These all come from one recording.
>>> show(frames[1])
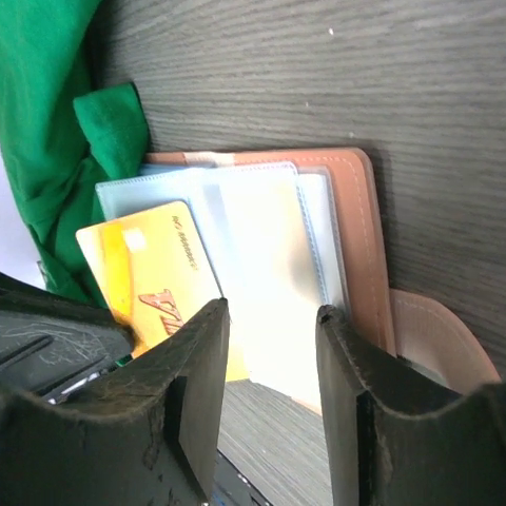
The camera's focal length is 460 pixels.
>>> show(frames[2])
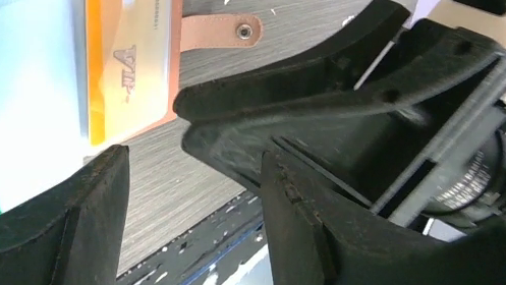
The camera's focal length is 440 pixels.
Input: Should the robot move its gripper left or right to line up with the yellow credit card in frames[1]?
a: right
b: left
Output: b
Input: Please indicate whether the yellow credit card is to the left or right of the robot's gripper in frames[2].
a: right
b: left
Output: b
